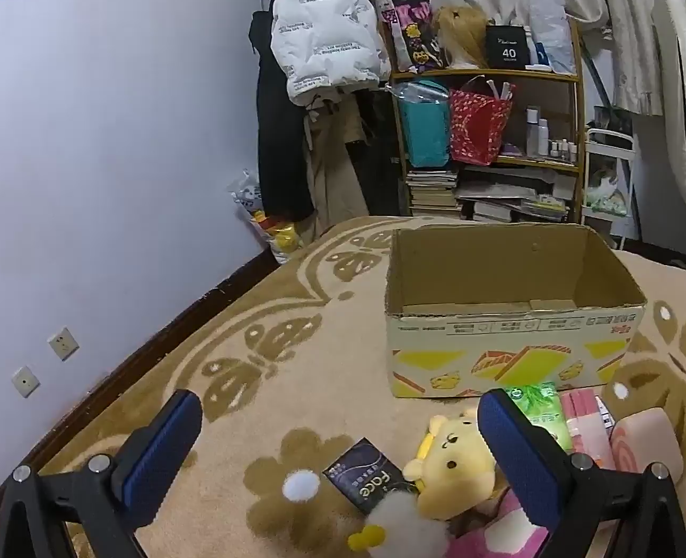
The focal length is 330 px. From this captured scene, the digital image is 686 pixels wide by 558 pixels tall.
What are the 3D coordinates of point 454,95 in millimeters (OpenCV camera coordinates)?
(367, -613, 921)

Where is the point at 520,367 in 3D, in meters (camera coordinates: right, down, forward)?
(0.158, 0.076, 0.252)

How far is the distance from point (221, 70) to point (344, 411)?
51.99 inches

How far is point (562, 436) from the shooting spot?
0.20m

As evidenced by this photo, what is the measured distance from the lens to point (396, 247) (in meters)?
0.35

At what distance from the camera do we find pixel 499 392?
0.10m

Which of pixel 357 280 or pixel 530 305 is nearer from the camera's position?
pixel 530 305

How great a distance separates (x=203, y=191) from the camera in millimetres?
1143

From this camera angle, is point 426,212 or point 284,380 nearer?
point 284,380

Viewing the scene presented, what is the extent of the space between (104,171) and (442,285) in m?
1.05

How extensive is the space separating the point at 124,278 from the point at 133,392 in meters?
0.76

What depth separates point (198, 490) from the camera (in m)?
0.23

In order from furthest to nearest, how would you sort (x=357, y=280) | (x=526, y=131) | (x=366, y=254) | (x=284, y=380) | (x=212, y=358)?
(x=526, y=131) → (x=366, y=254) → (x=357, y=280) → (x=212, y=358) → (x=284, y=380)

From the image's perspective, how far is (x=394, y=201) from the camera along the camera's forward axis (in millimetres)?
1311

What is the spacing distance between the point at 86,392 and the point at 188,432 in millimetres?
1192

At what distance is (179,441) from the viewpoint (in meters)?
0.08

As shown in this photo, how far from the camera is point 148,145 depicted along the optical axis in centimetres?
91.8

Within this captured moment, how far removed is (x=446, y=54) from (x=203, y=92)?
0.92 meters

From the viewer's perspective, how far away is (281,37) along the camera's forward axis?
0.77 meters

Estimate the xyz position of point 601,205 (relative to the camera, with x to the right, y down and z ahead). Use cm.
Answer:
(88.6, -26.7, 84.4)

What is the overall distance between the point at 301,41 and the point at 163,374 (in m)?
0.92

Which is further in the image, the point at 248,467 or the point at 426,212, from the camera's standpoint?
the point at 426,212

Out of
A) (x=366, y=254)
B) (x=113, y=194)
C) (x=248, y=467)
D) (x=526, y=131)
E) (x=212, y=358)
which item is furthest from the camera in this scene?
(x=526, y=131)
